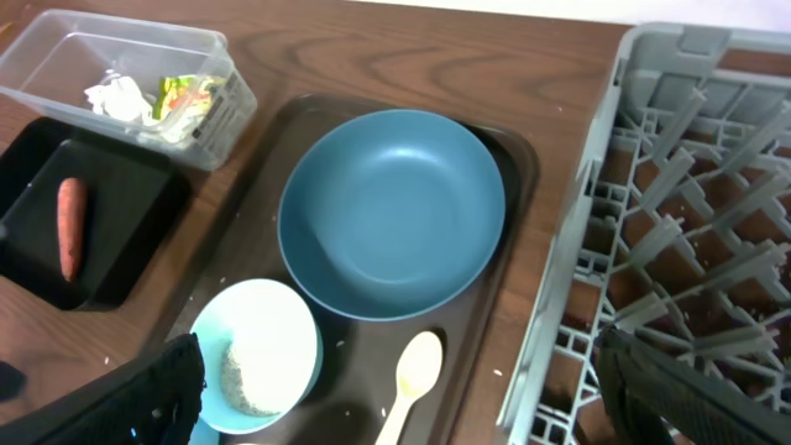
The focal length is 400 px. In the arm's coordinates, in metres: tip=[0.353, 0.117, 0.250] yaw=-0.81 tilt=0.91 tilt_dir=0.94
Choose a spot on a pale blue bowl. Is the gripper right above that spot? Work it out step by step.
Pale blue bowl: at (262, 303)
Where the gripper would land: (463, 402)
Offset right in the picture: about -0.170 m
Offset up in the picture: about 0.081 m
Picture right, in the arm's axes = (cos(yaw), sin(yaw)) = (cos(-0.81), sin(-0.81)) = (0.689, -0.724)
Picture up, in the arm's axes = (-sin(yaw), cos(yaw)) = (0.724, 0.689)
Move = offset right * picture right + offset up * picture up = -0.170 * (0.689, -0.724) + 0.081 * (0.724, 0.689) = (-0.058, 0.179) m
New position = tip + move = (0.353, 0.117) + (-0.058, 0.179) = (0.295, 0.296) m
Length of the move = sqrt((-0.058)^2 + 0.179^2) = 0.188 m
Lined up (within 0.02 m)? 0.188 >= 0.02, so no
